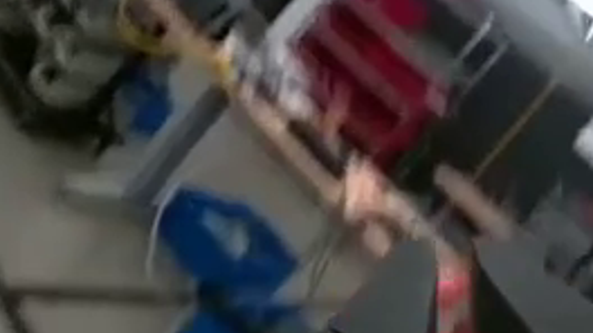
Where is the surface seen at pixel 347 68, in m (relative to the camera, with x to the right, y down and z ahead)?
(0.389, -0.730, 5.431)

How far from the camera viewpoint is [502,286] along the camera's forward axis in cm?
8.5

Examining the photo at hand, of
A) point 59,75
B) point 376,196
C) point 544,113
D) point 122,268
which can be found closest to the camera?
point 376,196

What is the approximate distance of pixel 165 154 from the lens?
10.704ft

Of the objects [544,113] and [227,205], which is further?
[544,113]

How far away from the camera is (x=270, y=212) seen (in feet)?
13.159

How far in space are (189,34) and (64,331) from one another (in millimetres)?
1161

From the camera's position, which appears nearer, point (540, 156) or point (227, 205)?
point (227, 205)

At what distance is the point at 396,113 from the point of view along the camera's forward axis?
17.325 ft

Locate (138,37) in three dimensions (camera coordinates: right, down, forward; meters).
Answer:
(-0.614, -0.510, 2.956)

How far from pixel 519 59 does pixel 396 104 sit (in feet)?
3.133

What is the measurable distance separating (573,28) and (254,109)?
3.353 m

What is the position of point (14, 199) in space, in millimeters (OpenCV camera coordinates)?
(-978, 113, 2695)

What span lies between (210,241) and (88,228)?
19.06 inches

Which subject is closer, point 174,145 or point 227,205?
point 174,145

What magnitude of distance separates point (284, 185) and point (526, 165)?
5.850 feet

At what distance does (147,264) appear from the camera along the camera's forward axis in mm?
2955

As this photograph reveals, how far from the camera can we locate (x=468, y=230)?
4880mm

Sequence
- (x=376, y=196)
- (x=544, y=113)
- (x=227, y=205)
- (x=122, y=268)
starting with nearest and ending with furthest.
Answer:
(x=376, y=196) → (x=122, y=268) → (x=227, y=205) → (x=544, y=113)

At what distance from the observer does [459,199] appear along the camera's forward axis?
4.934m

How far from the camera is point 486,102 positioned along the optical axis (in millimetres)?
5163

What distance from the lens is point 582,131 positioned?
4.956 m

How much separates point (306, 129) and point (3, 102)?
144.1cm
